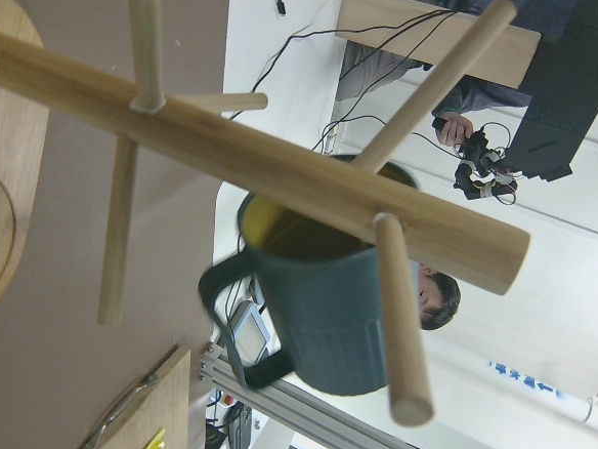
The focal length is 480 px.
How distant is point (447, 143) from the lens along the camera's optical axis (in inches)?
48.75

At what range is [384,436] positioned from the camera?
66.2 centimetres

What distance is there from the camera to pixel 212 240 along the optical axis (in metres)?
0.619

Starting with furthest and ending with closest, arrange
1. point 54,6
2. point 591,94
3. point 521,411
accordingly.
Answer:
1. point 521,411
2. point 591,94
3. point 54,6

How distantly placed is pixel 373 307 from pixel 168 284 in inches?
16.06

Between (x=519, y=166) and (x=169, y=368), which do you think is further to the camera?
(x=519, y=166)

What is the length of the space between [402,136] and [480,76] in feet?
2.884

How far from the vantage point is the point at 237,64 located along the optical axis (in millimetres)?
711

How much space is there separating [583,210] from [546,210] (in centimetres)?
15.8

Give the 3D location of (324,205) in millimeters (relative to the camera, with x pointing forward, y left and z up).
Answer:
(175, -9, 7)

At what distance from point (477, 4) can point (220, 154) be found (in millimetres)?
1298

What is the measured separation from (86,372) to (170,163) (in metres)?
0.223

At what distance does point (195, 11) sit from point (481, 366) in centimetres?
257.4

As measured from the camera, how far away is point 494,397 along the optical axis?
2.563 meters

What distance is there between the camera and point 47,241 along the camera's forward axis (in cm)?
35.8

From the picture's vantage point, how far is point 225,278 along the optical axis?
0.677ft

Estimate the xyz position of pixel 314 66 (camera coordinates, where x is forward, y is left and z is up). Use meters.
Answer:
(1.001, -0.033, 0.333)

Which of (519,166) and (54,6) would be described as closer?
(54,6)

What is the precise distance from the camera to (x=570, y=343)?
102.00 inches

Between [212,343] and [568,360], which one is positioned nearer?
[212,343]

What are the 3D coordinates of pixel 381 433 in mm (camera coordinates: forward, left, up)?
(667, -115, -292)

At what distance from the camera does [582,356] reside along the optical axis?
2.592 metres

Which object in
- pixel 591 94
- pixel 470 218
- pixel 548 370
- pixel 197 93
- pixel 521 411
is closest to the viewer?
pixel 470 218
